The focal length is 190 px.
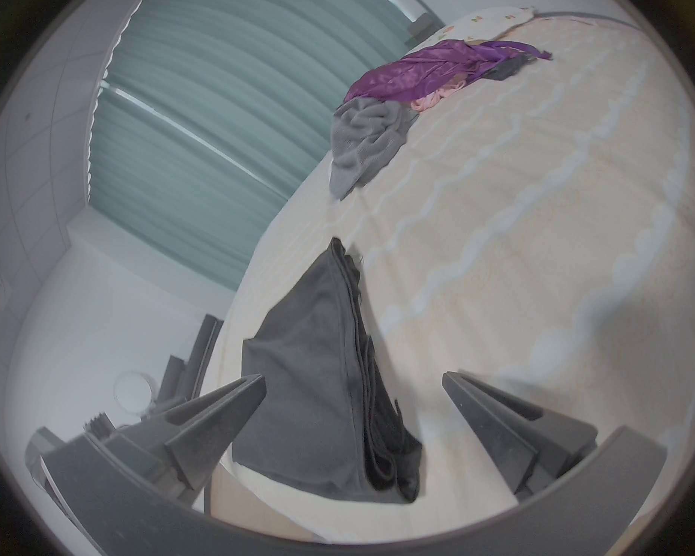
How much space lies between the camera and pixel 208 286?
7.345ft

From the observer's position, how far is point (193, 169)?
1303mm

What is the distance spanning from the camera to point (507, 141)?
0.408 feet

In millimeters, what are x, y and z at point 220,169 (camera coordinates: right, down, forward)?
(-1081, -932, 1350)

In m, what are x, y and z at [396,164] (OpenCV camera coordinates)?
(0.074, -0.172, 0.267)

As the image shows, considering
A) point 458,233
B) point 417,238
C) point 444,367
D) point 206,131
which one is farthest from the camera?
point 206,131

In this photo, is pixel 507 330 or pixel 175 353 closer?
pixel 507 330

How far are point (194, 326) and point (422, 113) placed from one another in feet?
9.416

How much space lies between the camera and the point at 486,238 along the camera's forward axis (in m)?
0.112

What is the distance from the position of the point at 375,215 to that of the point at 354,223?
43 mm

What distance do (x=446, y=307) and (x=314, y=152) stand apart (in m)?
1.627

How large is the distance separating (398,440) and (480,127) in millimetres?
303

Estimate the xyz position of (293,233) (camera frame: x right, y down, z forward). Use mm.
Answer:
(-166, -136, 576)

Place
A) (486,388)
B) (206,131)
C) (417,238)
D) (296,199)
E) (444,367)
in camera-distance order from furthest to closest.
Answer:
(206,131) > (296,199) > (417,238) > (444,367) > (486,388)

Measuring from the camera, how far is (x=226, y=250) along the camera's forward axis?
1980 mm

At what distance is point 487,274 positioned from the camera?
10.2 centimetres

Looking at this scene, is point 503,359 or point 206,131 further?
point 206,131

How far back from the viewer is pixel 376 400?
11.3cm

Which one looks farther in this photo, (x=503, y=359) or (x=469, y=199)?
(x=469, y=199)

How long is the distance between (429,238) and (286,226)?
71.9 cm

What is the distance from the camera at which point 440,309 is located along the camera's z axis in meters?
0.118

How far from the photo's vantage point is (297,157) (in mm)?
1371

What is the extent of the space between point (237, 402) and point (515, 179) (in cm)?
21.7
